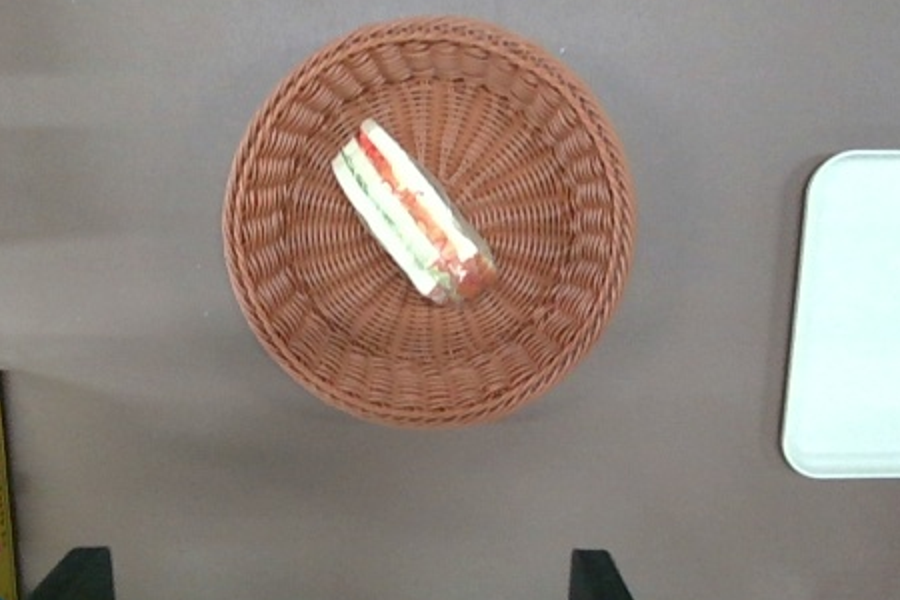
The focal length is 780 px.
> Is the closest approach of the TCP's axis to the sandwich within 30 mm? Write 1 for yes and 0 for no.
0
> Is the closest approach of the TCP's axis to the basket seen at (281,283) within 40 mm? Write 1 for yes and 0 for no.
0
